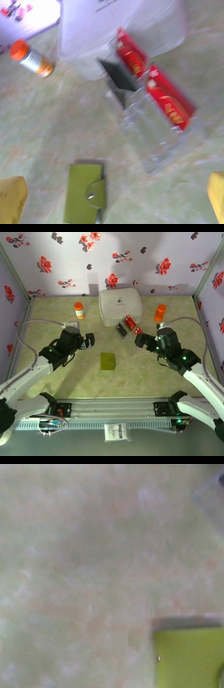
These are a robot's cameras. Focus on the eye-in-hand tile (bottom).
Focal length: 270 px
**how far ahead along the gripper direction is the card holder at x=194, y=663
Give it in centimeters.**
8.8

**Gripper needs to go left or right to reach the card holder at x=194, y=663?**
right

